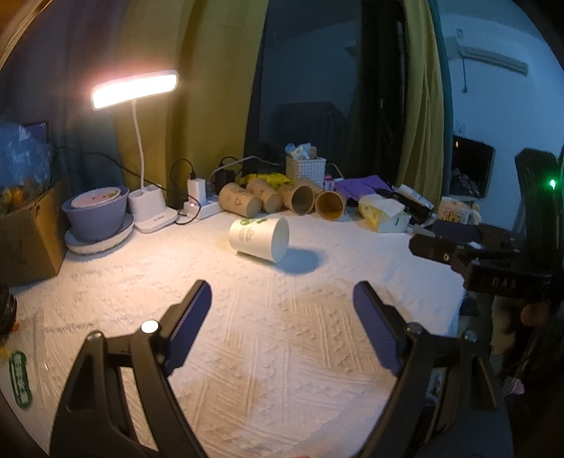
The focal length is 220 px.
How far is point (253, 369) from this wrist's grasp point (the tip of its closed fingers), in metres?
0.11

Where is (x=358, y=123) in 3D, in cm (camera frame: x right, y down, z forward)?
(42.4, -57.0, 102.6)

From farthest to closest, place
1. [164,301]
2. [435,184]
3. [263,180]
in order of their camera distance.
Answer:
1. [435,184]
2. [263,180]
3. [164,301]

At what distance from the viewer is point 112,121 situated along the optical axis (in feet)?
1.02

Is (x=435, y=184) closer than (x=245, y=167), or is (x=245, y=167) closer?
(x=245, y=167)

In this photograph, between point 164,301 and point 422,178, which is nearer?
point 164,301

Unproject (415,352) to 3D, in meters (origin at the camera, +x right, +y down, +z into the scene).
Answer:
(0.048, 0.044, 0.057)

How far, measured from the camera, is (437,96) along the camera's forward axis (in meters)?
0.78

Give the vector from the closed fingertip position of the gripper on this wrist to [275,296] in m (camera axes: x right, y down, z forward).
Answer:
(-0.006, 0.053, 0.141)

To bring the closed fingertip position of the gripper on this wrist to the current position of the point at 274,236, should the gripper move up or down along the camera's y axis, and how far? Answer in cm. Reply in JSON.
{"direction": "up", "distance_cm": 2.3}

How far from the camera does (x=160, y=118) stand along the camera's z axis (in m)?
0.37

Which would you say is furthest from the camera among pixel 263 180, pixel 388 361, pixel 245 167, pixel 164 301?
pixel 245 167

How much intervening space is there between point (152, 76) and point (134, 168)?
0.23 m

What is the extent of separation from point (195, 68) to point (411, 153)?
3.539 ft

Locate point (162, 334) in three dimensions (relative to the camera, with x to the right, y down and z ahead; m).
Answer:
(-0.046, 0.041, 0.067)

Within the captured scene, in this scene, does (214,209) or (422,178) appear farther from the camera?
(422,178)

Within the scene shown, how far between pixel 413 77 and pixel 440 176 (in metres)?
0.56

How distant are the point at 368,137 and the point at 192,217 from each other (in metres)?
1.03

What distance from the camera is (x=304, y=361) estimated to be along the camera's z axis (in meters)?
0.18

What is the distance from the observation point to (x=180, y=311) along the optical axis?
82 mm

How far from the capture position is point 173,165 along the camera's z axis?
0.45 m

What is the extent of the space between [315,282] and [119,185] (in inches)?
18.33

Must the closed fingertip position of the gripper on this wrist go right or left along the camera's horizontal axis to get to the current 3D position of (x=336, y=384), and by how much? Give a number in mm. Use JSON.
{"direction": "right", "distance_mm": 53}

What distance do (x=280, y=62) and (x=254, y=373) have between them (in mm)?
800

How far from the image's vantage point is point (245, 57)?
411 millimetres

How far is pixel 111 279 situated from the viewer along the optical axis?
0.25 meters

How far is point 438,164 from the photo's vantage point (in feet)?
3.00
